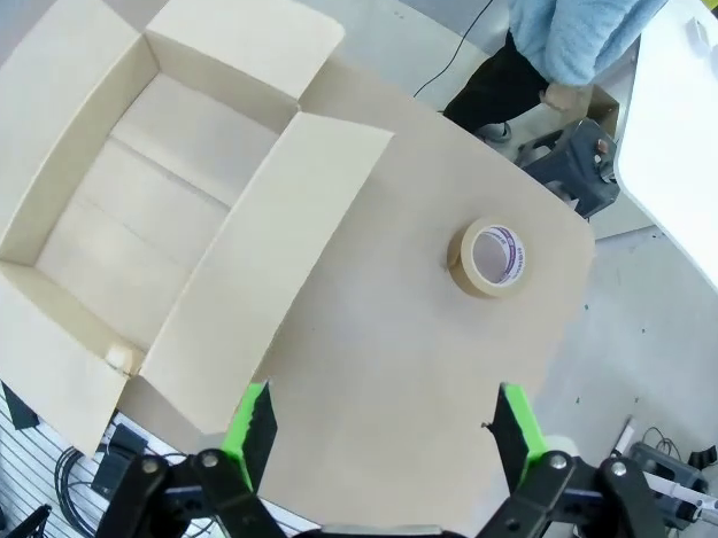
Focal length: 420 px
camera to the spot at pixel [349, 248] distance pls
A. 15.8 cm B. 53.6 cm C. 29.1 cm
B
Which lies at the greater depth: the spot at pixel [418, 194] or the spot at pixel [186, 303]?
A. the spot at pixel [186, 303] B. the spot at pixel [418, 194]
B
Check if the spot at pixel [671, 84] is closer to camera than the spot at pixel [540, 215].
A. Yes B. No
B
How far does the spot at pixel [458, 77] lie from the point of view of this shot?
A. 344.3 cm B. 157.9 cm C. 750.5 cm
B
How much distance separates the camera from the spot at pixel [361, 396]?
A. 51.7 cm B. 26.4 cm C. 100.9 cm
A
